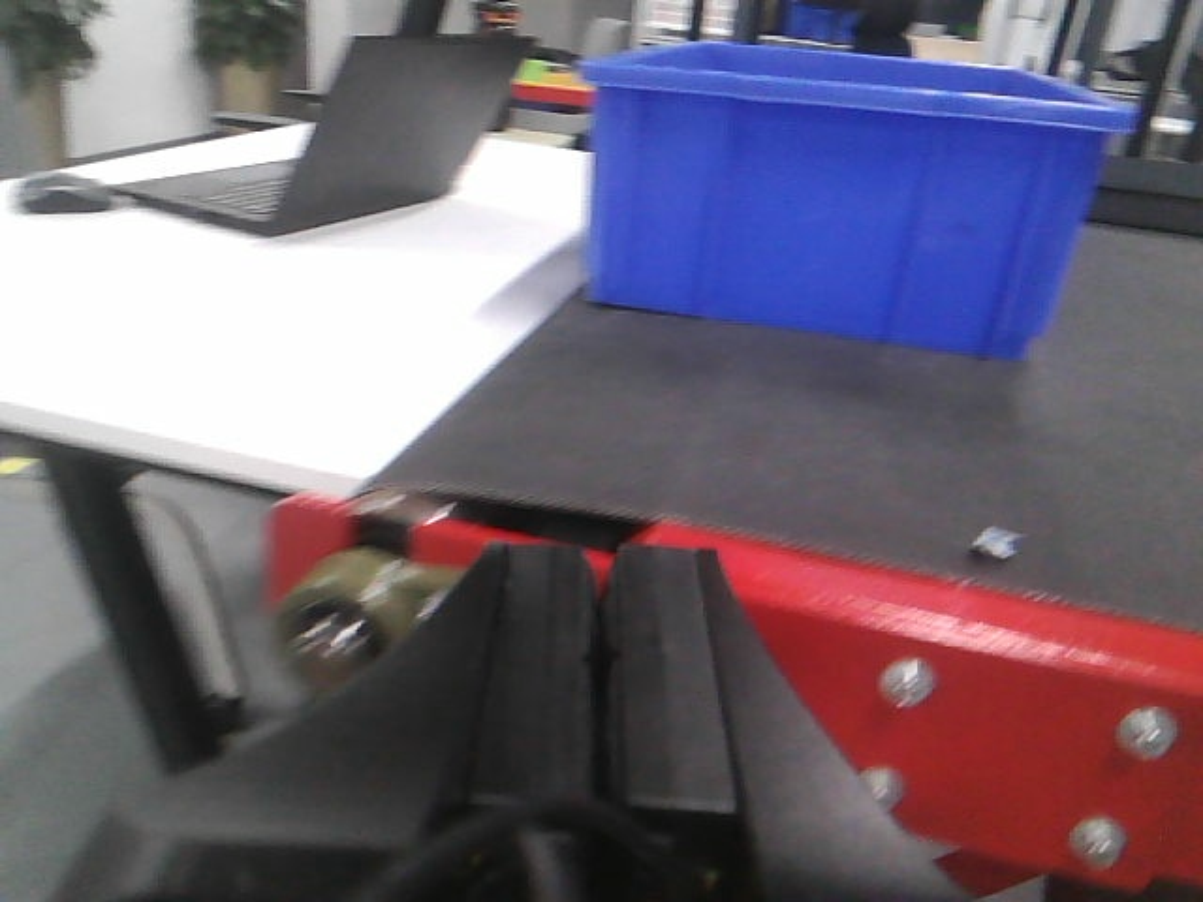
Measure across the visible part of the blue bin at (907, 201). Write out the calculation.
Physical size ≈ 32.1 cm
Edges: (593, 160), (1082, 224)
Apparent size = √((1082 − 593)² + (224 − 160)²) = 493 px
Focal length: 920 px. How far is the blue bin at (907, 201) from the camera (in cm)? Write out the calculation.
Depth = focal length × physical size ÷ apparent size = 920 × 32.1 ÷ 493 = 59.9 cm
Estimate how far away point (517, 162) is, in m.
1.286
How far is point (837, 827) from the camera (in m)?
0.071
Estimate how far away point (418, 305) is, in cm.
70.6
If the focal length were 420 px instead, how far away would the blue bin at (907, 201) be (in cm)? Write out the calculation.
Depth = focal length × physical size ÷ apparent size = 420 × 32.1 ÷ 493 = 27.3 cm
